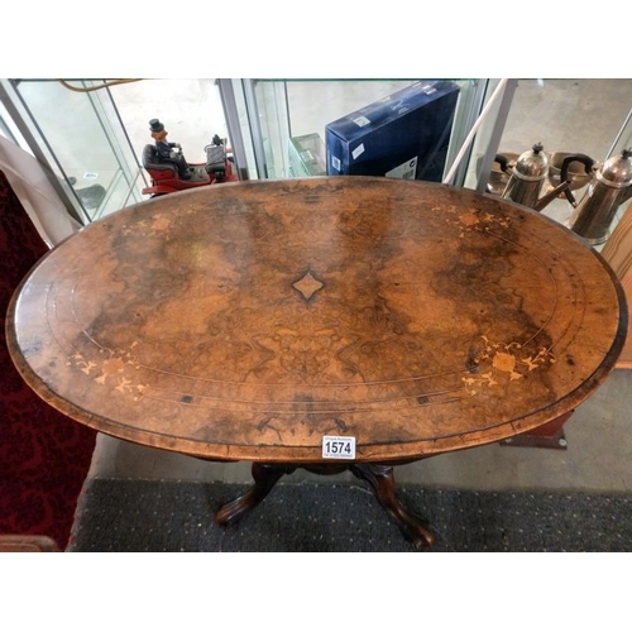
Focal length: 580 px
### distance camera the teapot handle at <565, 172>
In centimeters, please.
Approximately 144 cm.

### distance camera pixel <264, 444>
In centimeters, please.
Approximately 91 cm.

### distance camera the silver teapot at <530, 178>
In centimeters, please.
Approximately 144 cm.

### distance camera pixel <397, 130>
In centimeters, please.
Approximately 138 cm.

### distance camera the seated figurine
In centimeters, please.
Approximately 155 cm.

